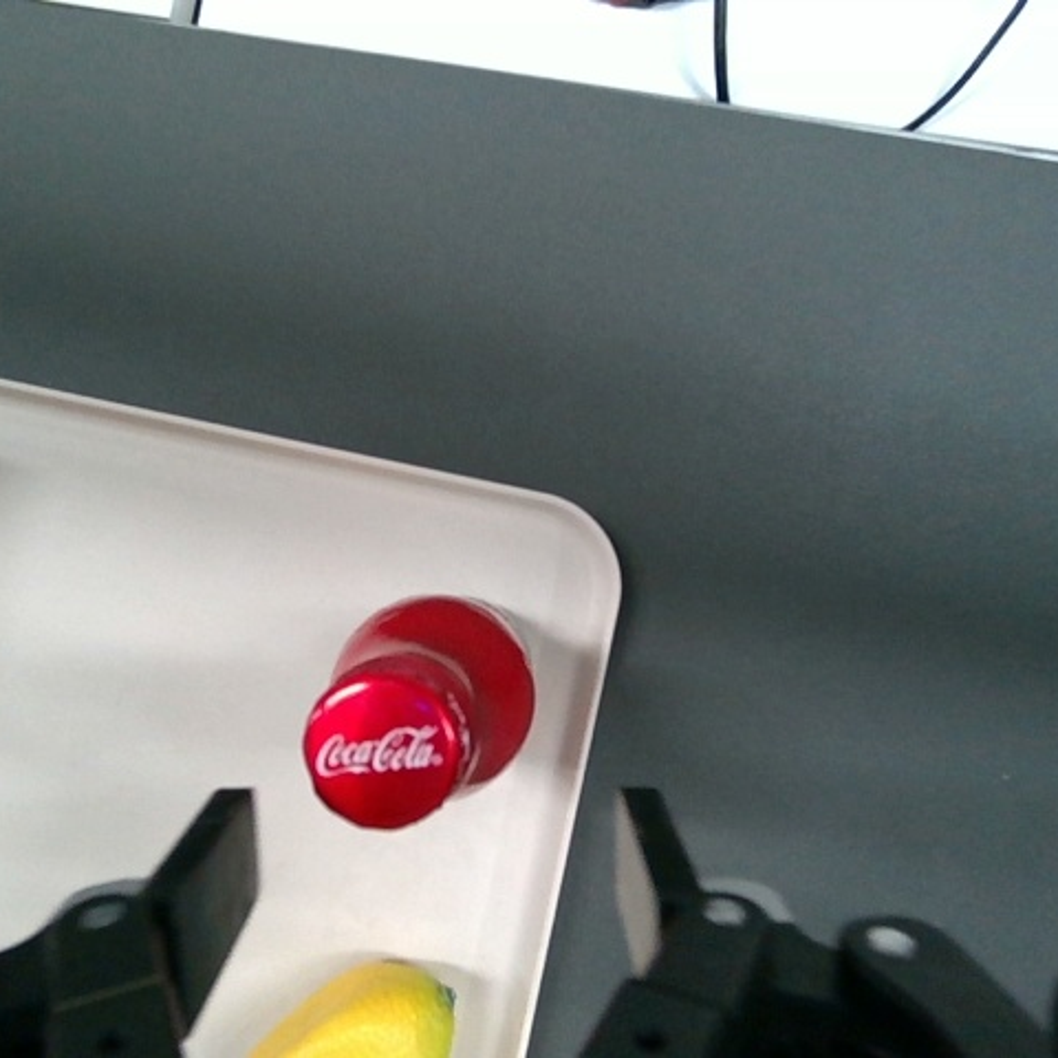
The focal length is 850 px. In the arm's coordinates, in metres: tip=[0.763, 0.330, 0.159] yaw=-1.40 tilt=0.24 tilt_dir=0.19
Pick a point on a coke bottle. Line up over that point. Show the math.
Coke bottle: pixel (419, 717)
Spot straight below the gripper: (426, 821)
Offset right in the image: about 0.000 m
Offset up in the image: about 0.020 m
Image right, in the arm's axes = (cos(yaw), sin(yaw)) = (cos(-1.40), sin(-1.40)) = (0.170, -0.985)
Image up, in the arm's axes = (-sin(yaw), cos(yaw)) = (0.985, 0.170)
Move = offset right * image right + offset up * image up = 0.000 * (0.170, -0.985) + 0.020 * (0.985, 0.170) = (0.020, 0.003) m
Goal = tip + move = (0.763, 0.330) + (0.020, 0.003) = (0.783, 0.333) m
Distance to move = sqrt(0.020^2 + 0.003^2) = 0.02022 m
Lined up before the move (within 0.02 m)? 0.02022 >= 0.02, so no
